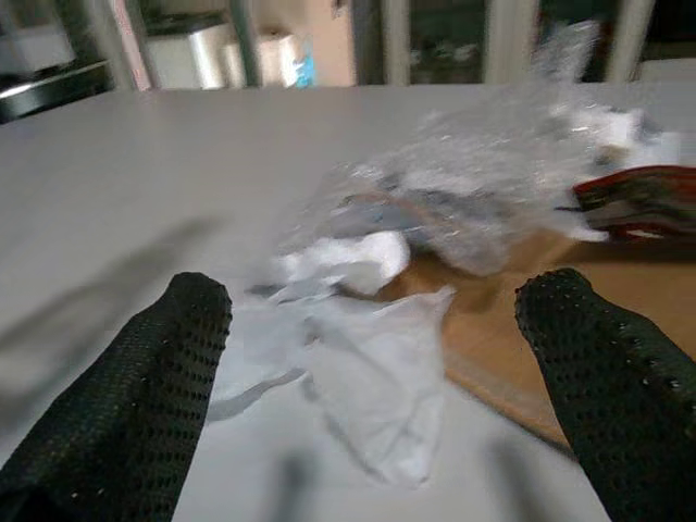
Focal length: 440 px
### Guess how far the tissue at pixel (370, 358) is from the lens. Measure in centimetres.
approx. 18.9cm

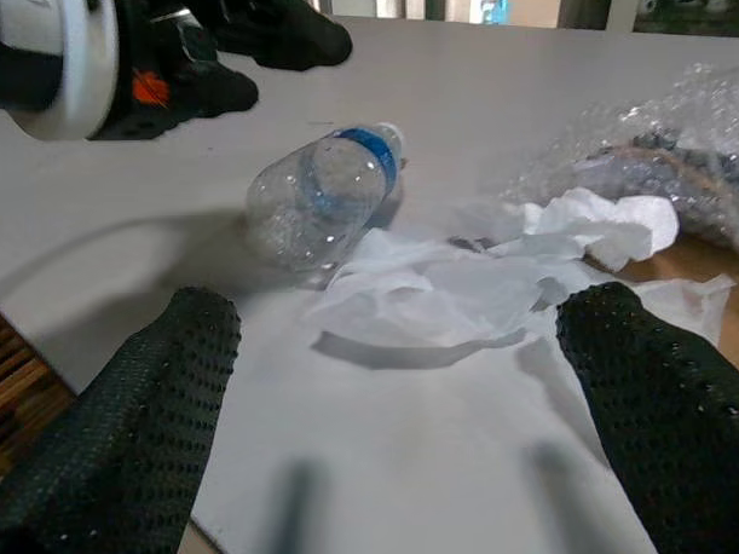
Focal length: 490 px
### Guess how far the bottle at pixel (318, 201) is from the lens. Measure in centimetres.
approx. 23.6cm

